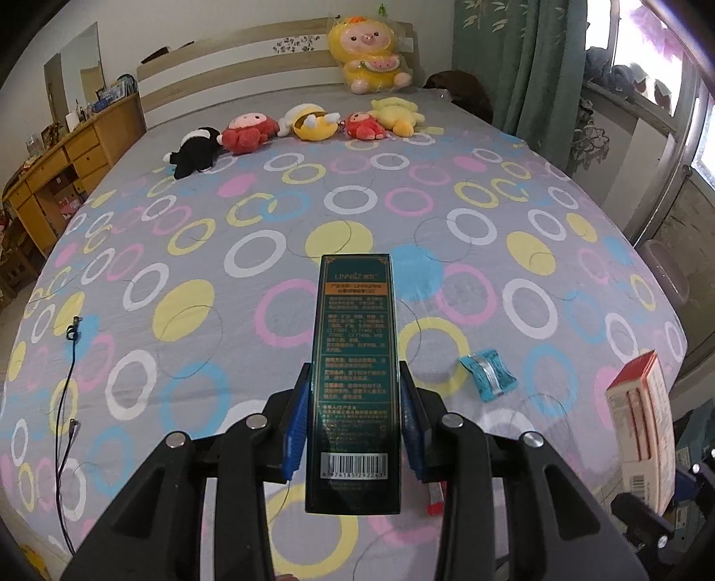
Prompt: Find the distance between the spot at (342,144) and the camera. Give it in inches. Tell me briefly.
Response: Seen from the camera, the spot at (342,144) lies at a depth of 27.5 inches.

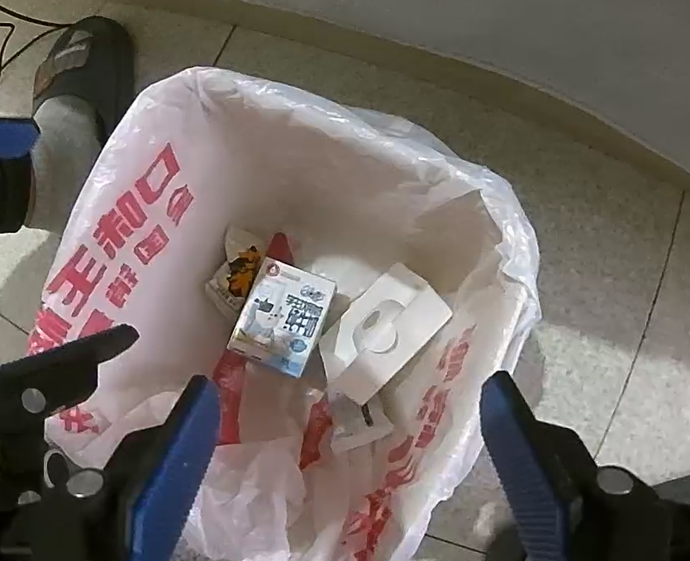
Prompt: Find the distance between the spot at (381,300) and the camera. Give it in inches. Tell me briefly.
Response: Seen from the camera, the spot at (381,300) lies at a depth of 16.0 inches.

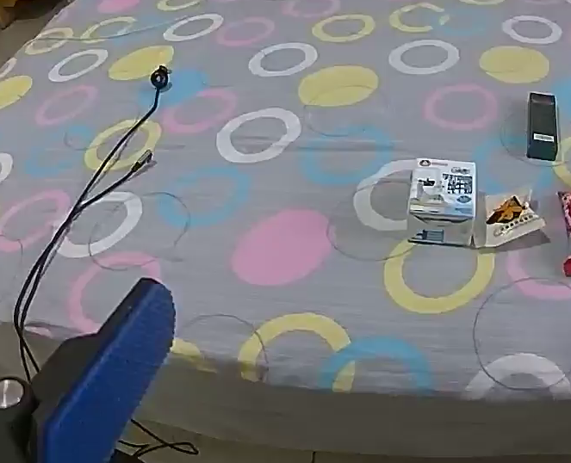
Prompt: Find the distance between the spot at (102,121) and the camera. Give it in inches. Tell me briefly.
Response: Seen from the camera, the spot at (102,121) lies at a depth of 28.9 inches.

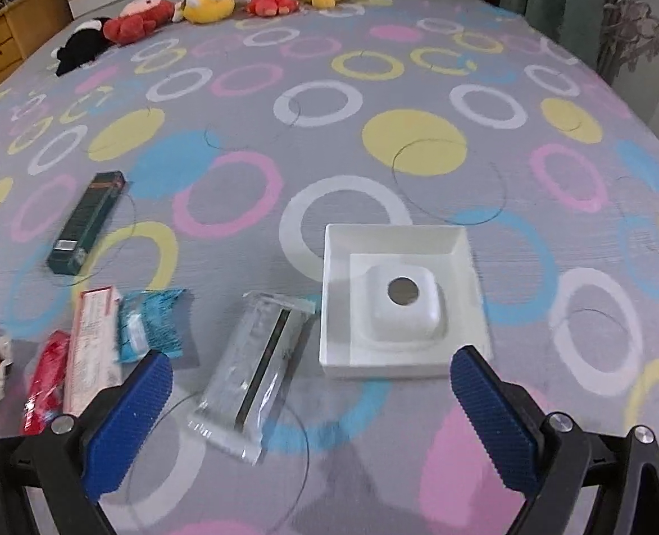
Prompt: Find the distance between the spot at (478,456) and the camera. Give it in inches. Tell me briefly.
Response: Seen from the camera, the spot at (478,456) lies at a depth of 6.7 inches.

